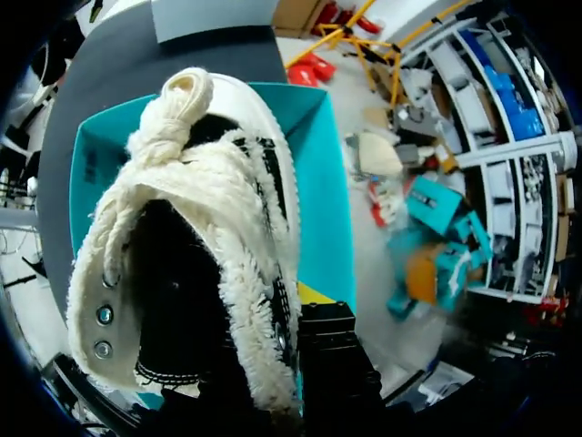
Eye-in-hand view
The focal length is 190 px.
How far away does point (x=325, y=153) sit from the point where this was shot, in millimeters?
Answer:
196
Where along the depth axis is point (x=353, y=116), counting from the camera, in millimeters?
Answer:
1277
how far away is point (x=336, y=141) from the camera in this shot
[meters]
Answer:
0.177
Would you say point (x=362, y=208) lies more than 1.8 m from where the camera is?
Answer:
No
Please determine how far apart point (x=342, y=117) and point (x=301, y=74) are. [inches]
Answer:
17.2
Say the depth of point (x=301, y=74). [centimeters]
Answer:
105.9
